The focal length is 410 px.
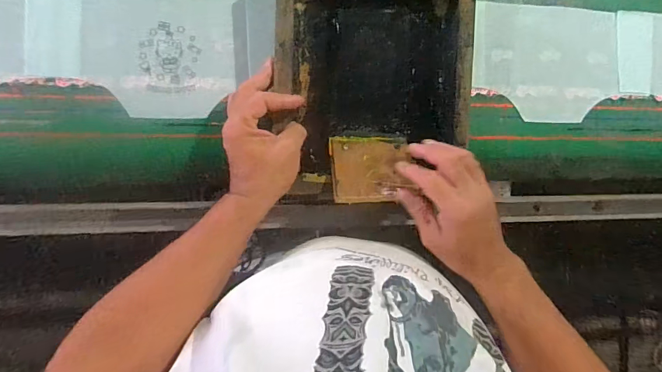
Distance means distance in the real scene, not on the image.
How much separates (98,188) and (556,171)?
2.227ft

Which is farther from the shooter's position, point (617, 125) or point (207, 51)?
point (617, 125)

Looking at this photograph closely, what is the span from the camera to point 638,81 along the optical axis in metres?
0.590

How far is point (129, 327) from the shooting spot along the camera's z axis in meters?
0.397

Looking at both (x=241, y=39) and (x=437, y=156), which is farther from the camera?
(x=241, y=39)

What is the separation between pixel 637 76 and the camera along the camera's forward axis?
23.17 inches

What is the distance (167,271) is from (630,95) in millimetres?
677

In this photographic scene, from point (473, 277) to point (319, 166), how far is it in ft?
0.749

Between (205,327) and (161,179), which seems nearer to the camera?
(205,327)

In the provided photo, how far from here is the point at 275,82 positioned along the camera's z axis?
480 millimetres

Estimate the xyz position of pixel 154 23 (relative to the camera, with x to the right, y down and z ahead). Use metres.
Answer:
(-0.224, -0.208, 0.518)

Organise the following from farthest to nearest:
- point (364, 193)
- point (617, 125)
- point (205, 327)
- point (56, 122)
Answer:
1. point (617, 125)
2. point (56, 122)
3. point (364, 193)
4. point (205, 327)

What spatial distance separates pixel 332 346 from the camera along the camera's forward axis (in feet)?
1.083

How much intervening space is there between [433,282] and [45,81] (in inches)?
20.21

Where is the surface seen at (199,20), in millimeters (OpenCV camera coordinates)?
(-168, -215, 521)

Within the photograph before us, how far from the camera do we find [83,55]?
51.5 centimetres

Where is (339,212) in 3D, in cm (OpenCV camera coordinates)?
(1.3, 3.5, 57.1)

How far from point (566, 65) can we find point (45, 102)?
0.704 m

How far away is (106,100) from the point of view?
519 mm

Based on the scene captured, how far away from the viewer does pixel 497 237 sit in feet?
1.481

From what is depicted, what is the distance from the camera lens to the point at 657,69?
0.595 m

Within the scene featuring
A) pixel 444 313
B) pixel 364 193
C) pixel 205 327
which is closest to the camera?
pixel 444 313

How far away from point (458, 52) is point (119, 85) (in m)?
0.432
